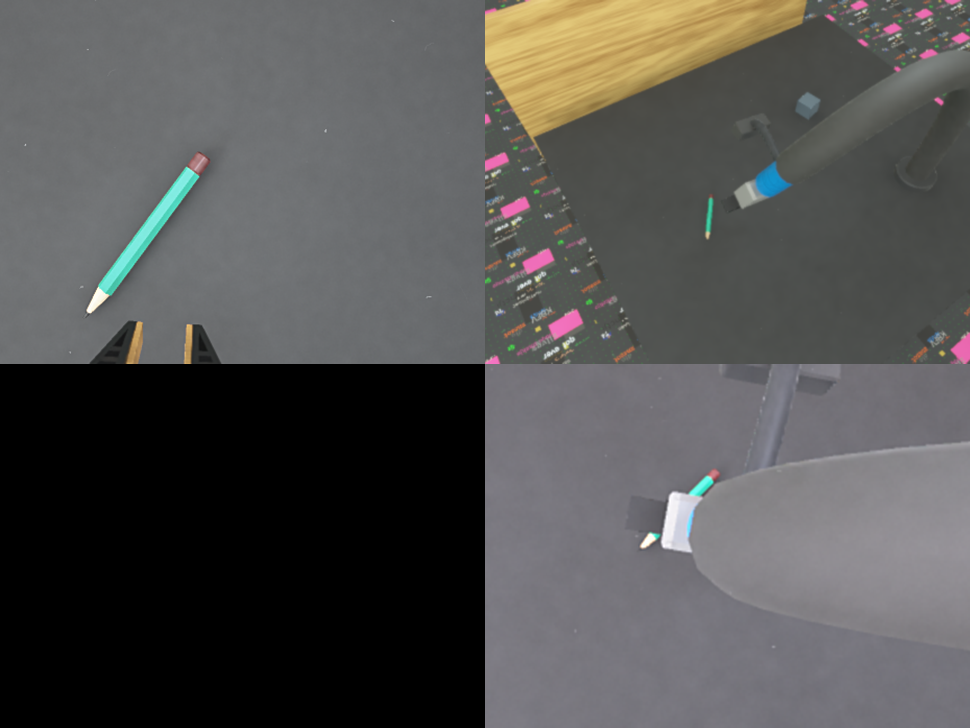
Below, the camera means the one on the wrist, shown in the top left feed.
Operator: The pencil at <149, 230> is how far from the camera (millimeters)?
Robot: 235 mm
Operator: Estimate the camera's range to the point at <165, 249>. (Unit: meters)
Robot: 0.241 m
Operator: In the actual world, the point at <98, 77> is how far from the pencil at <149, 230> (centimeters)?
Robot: 10.1 cm
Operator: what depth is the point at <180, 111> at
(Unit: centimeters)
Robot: 25.2 cm
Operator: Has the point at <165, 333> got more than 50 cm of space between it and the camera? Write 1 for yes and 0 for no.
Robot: 0
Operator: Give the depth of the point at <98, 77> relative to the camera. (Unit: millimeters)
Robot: 261 mm
